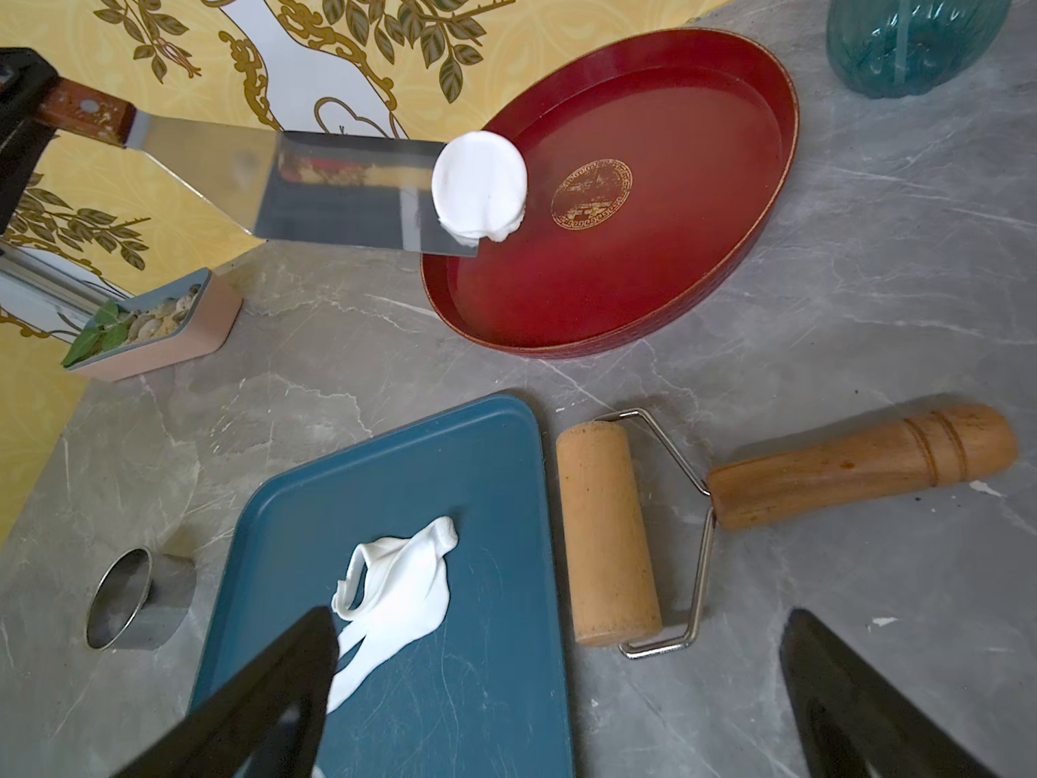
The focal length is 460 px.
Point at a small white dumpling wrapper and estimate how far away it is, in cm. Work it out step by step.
Location: (478, 176)
Opposite edges: (479, 131), (479, 238)
Size in the image = 238 − 131 = 107 px
True size ≈ 6.4 cm
Distance from the camera = focal length × true size / size in the image = 460 × 6.4 / 107 = 27.5 cm
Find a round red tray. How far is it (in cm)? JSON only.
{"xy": [652, 134], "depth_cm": 37.9}
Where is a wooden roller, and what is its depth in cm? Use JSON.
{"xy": [954, 445], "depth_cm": 18.3}
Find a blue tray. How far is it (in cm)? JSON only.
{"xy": [460, 707], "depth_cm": 24.0}
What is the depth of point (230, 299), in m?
0.55
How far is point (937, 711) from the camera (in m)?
0.17
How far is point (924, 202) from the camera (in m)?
0.26
